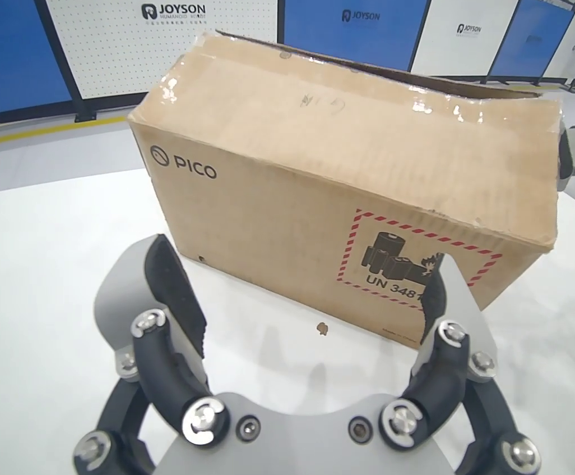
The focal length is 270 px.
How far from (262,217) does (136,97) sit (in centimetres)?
232.8

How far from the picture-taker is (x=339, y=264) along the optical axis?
0.722 feet

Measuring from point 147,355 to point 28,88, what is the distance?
2543mm

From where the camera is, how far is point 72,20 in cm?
158.7

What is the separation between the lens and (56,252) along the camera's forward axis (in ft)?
1.077

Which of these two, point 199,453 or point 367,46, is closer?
point 199,453

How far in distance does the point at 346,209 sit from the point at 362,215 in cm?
1.2

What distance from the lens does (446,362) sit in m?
0.075

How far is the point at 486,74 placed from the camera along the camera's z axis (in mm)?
2986

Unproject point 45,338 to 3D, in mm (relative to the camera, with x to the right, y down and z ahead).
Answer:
(-230, 95, 253)

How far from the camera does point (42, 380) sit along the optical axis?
0.225 metres

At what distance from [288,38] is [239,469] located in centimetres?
259.2

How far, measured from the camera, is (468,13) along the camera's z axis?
7.869ft

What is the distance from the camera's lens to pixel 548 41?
9.720ft

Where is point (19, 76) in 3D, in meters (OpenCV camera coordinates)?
(-1.701, -1.017, 1.658)

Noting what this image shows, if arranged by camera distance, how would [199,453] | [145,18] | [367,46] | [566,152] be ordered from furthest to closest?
[367,46] > [145,18] > [566,152] > [199,453]

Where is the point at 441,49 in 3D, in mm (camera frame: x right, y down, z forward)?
(1567, -1939, 2578)

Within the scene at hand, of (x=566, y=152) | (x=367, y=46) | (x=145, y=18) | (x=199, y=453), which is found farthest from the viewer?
(x=367, y=46)

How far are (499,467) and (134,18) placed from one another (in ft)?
7.938

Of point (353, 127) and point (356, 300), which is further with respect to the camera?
point (356, 300)

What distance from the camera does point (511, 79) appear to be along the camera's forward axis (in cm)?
318.5

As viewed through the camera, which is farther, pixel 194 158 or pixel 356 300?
pixel 356 300

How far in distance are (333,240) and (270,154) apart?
0.078 meters
